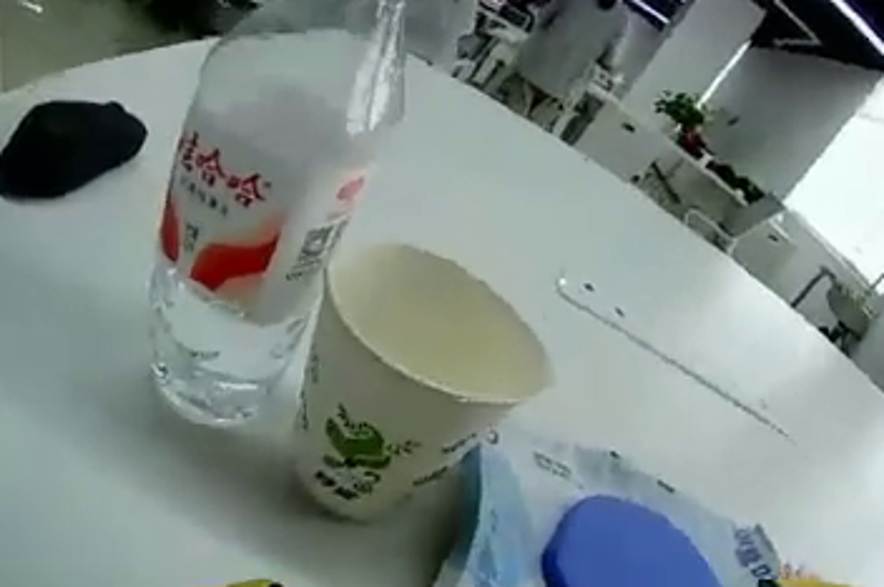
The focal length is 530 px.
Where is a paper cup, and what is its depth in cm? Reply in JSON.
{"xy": [388, 410], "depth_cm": 14.0}
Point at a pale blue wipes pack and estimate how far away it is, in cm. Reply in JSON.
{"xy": [526, 477], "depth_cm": 22.7}
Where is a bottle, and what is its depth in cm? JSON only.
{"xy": [297, 96], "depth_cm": 10.7}
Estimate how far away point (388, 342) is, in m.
0.15
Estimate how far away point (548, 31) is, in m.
2.35
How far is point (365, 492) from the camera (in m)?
0.17
